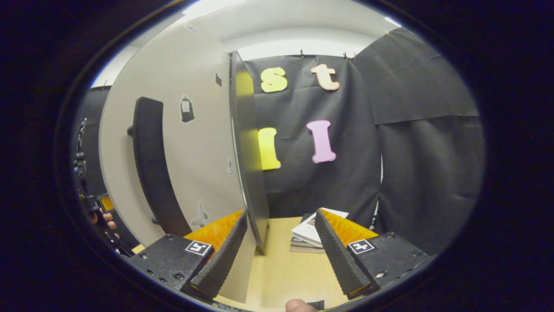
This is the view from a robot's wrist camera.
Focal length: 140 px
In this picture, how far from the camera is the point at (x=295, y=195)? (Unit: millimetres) It's 808 mm away.
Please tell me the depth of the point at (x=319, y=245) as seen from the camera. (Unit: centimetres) The point at (x=319, y=245) sits about 39.7 cm away.
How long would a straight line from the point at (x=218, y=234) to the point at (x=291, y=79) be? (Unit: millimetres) Roughly 1055 mm in a straight line.
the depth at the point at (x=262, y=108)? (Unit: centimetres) The point at (x=262, y=108) sits about 87.4 cm away.
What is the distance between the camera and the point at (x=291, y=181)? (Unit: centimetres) Depth: 81.0 cm.
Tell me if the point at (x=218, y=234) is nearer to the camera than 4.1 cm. No
